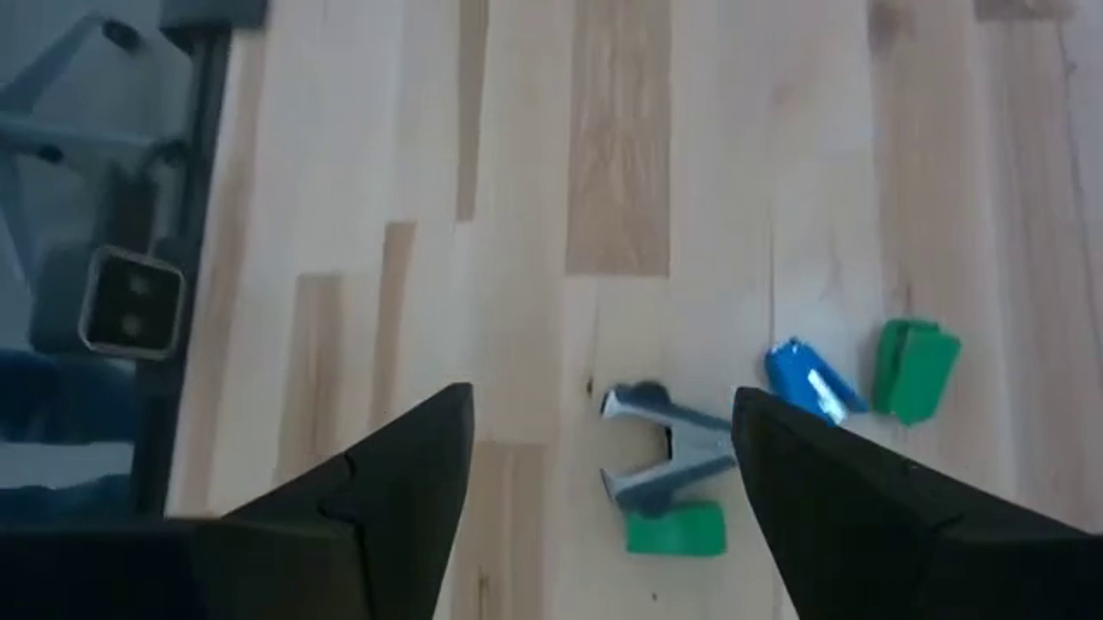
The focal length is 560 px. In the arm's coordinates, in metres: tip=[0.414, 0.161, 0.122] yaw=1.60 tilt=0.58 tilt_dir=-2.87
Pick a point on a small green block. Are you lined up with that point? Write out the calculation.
Small green block: pixel (686, 533)
Where the gripper would land: (627, 419)
Gap right in the picture ≈ 0.022 m
Gap up in the picture ≈ -0.042 m
Picture right, in the arm's axes = (cos(yaw), sin(yaw)) = (cos(1.60), sin(1.60)) = (-0.029, 1.000)
Picture up, in the arm's axes = (-sin(yaw), cos(yaw)) = (-1.000, -0.029)
Move = gap right × picture right + gap up × picture up = 0.022 × (-0.029, 1.000) + (-0.042) × (-1.000, -0.029) = (0.041, 0.023) m
Target = tip + move = (0.414, 0.161) + (0.041, 0.023) = (0.455, 0.184) m
Length of the move = √(0.041² + 0.023²) = 0.047 m
Lined up (within 0.02 m)? 0.047 ≥ 0.02, so no
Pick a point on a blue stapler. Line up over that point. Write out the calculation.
Blue stapler: pixel (805, 381)
Where the gripper would land: (627, 419)
Gap right in the picture ≈ 0.069 m
Gap up in the picture ≈ 0.014 m
Picture right, in the arm's axes = (cos(yaw), sin(yaw)) = (cos(1.60), sin(1.60)) = (-0.029, 1.000)
Picture up, in the arm's axes = (-sin(yaw), cos(yaw)) = (-1.000, -0.029)
Move = gap right × picture right + gap up × picture up = 0.069 × (-0.029, 1.000) + 0.014 × (-1.000, -0.029) = (-0.016, 0.069) m
Target = tip + move = (0.414, 0.161) + (-0.016, 0.069) = (0.398, 0.230) m
Length of the move = √((-0.016)² + 0.069²) = 0.071 m
Lined up to begin with (within 0.02 m)? 0.071 ≥ 0.02, so no
